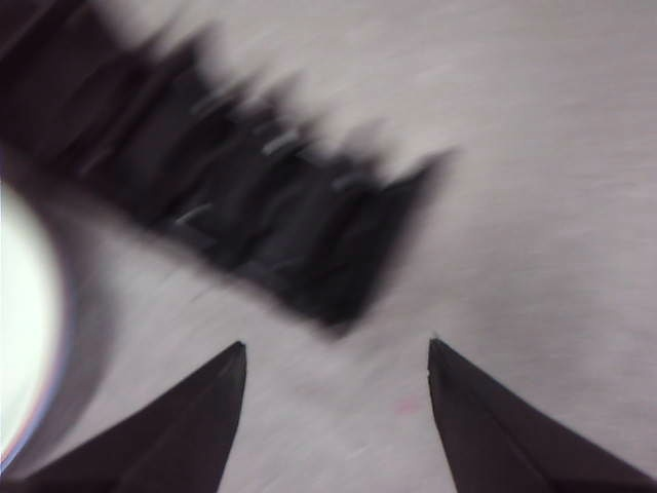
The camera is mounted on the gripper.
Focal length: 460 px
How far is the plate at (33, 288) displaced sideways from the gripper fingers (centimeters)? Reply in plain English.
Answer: In the left-right direction, the plate at (33, 288) is displaced from the claw by 18.5 cm left.
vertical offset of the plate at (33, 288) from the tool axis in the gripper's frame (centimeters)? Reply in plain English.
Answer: The TCP, moving up or down in the tool frame to center on the plate at (33, 288), needs to go 5.4 cm down.
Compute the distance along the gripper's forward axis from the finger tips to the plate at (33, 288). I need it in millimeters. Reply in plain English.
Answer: Along the gripper's pointing direction, the plate at (33, 288) lies ahead of the fingertips by 150 mm.
